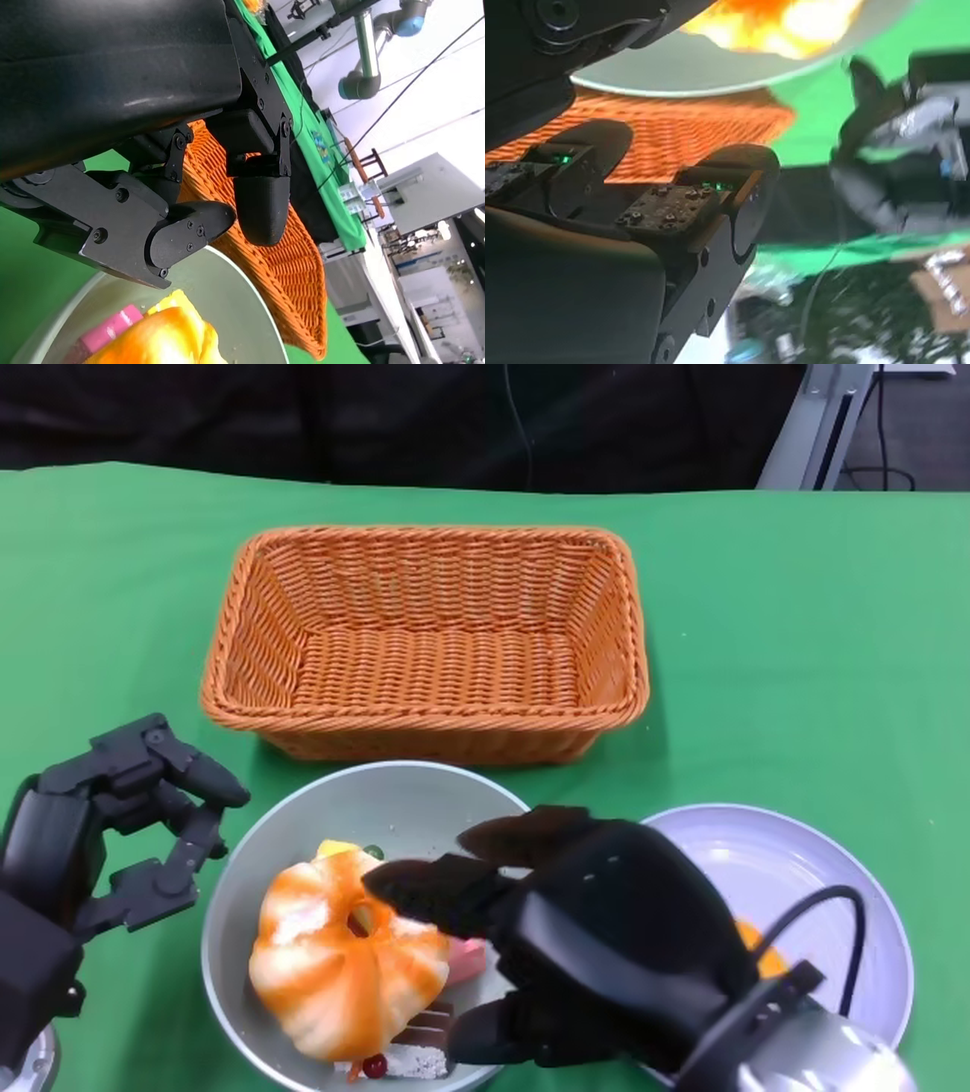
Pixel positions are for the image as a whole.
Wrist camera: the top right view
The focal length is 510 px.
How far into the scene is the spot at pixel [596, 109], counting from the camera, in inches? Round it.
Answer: 13 in.
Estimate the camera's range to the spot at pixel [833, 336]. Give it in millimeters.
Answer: 3978 mm.
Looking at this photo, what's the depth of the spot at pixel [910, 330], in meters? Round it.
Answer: 3.96 m.
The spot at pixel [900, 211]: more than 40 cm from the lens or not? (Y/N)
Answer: N.
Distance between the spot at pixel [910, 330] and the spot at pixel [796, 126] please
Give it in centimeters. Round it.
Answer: 371 cm.
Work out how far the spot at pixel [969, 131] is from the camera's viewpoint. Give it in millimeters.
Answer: 269 mm.
